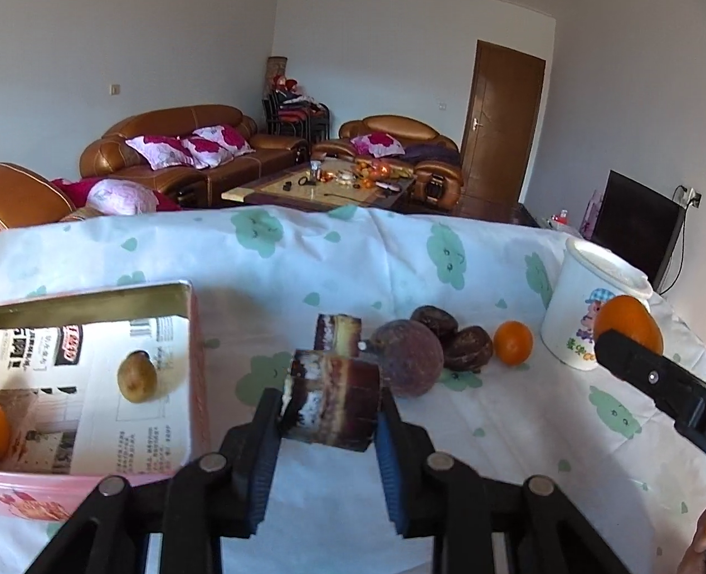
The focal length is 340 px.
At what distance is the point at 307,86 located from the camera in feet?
12.874

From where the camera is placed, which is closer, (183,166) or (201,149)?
(183,166)

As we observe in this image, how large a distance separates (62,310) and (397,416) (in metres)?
0.249

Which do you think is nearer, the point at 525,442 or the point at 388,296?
the point at 525,442

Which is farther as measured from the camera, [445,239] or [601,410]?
[445,239]

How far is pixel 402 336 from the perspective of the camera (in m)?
0.199

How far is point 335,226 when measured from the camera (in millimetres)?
306

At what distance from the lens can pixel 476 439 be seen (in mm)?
190

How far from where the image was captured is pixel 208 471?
0.069m

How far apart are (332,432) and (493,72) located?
4.639 meters

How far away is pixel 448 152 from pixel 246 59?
8.564 feet

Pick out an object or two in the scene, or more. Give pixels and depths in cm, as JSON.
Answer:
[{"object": "purple passion fruit", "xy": [409, 358], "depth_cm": 19.3}, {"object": "small orange", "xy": [513, 342], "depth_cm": 25.0}, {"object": "yellowish fruit", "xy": [137, 377], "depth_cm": 16.6}, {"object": "pink tin box", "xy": [58, 480], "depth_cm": 8.1}]

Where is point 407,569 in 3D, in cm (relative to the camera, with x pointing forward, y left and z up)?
(11.6, -2.8, -13.0)

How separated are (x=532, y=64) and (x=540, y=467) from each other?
473.1 centimetres

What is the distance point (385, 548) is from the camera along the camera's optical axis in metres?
0.126

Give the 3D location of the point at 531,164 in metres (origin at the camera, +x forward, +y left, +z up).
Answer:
(3.798, -2.327, 1.618)

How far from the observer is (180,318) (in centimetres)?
23.3

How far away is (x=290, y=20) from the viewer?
3.498 m
